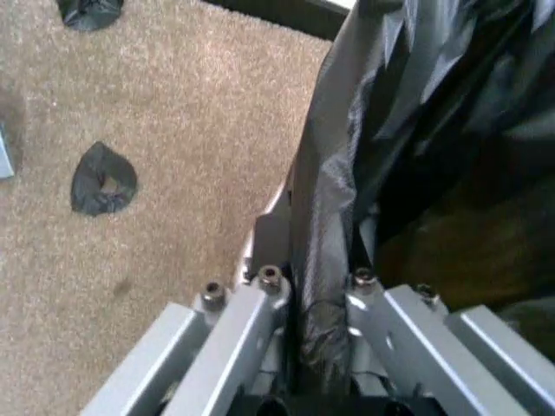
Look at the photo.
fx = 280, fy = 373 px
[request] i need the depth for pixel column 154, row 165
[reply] 335 mm
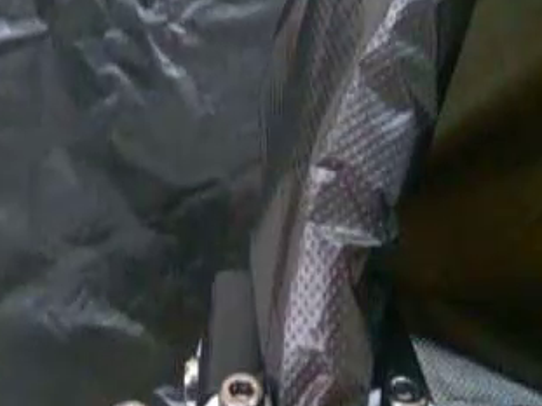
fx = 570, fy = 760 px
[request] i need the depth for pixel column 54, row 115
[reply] 321 mm
